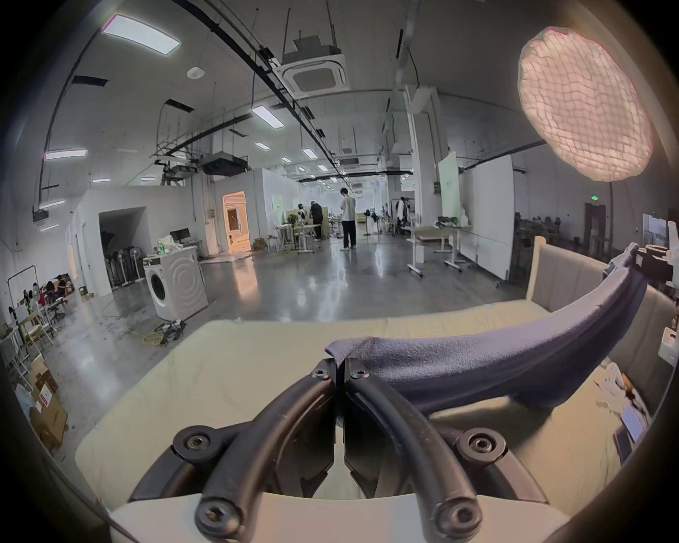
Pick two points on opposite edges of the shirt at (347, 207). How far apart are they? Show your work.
True size ~ 65.9 cm
Opposite edges: (347, 195), (347, 221)
Size in pixels = 221 - 195 = 26 px
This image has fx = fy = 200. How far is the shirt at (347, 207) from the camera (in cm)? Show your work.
Depth = focal length * true size / size in pixels = 200 * 65.9 / 26 = 506.9 cm
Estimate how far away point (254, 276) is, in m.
3.678
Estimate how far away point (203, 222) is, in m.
5.883
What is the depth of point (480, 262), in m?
2.895
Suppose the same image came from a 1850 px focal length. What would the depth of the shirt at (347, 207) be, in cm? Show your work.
Depth = focal length * true size / size in pixels = 1850 * 65.9 / 26 = 4689.0 cm
